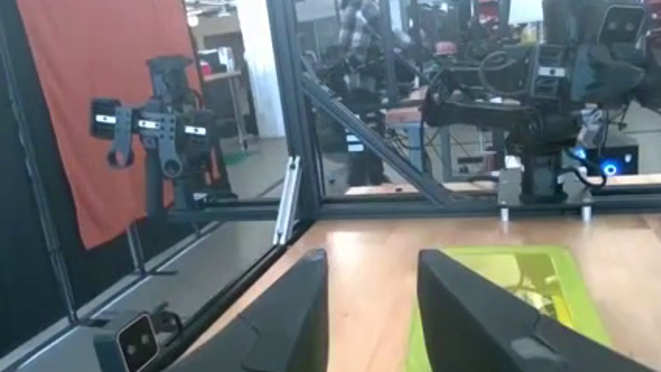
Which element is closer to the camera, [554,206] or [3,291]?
[554,206]

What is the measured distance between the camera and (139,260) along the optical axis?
280.5 centimetres

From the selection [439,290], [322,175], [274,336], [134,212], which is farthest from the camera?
[134,212]

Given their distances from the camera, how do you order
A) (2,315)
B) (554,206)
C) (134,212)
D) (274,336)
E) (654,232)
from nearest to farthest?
1. (274,336)
2. (654,232)
3. (554,206)
4. (2,315)
5. (134,212)

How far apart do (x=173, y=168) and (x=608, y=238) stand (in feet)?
2.080

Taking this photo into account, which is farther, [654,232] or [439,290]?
[654,232]

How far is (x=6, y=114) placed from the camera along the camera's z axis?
2.061 m

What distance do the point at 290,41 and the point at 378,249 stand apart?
0.338 metres

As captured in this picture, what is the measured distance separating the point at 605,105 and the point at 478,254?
220 mm

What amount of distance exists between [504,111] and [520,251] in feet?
0.654

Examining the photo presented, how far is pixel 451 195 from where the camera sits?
0.755 m

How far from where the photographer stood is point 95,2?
2529 millimetres

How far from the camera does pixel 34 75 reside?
2.185 m

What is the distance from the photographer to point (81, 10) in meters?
2.439

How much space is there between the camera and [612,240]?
1.947 ft

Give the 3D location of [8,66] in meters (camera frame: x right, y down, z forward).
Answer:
(-1.332, -0.496, 2.058)

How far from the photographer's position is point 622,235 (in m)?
0.604

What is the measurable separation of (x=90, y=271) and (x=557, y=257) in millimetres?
2447

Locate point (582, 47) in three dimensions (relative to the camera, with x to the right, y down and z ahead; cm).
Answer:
(27.2, -14.9, 53.2)

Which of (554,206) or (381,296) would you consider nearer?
(381,296)

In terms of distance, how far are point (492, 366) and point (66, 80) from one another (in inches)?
103.71

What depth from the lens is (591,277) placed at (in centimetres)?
51.4

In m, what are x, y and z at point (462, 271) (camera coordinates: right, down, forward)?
(0.024, 0.015, 0.089)
